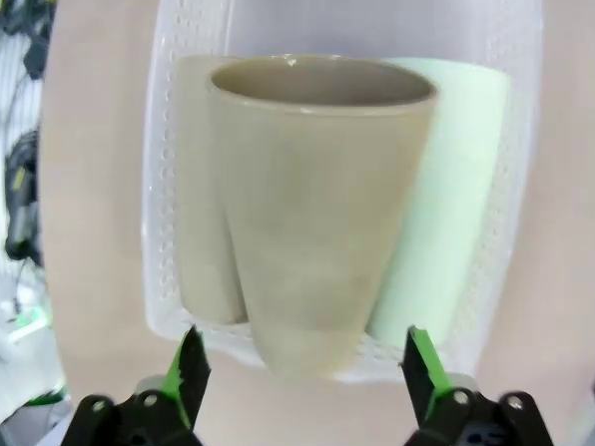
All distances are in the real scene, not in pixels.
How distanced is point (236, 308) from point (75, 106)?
251 mm

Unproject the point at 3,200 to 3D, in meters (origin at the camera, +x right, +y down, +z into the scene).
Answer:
(-0.569, -0.048, 0.532)

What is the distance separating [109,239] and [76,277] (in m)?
0.07

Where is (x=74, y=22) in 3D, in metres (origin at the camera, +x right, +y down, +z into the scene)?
(-0.221, -0.200, 0.269)

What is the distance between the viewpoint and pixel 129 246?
30.3 cm

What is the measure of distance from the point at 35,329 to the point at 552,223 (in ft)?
2.52

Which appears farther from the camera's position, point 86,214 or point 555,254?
point 86,214

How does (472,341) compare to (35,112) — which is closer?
(472,341)

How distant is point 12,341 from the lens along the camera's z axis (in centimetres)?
47.1

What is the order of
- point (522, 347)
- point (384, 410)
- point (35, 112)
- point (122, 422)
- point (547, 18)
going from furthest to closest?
point (35, 112) → point (384, 410) → point (522, 347) → point (547, 18) → point (122, 422)

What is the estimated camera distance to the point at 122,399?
35.3cm

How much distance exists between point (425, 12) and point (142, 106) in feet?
0.76

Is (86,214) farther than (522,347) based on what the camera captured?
Yes

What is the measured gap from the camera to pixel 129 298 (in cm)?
31.6

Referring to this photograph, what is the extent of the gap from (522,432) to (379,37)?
0.24 metres

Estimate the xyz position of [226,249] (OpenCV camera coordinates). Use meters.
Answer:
(-0.040, 0.015, 0.199)

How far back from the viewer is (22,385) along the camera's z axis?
0.45 meters

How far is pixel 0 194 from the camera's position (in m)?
0.53

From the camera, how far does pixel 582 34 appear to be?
0.18m

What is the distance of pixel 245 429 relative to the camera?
0.32 m

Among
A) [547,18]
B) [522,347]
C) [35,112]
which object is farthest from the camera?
[35,112]

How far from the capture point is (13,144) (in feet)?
1.63

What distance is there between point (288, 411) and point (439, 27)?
1.129 feet
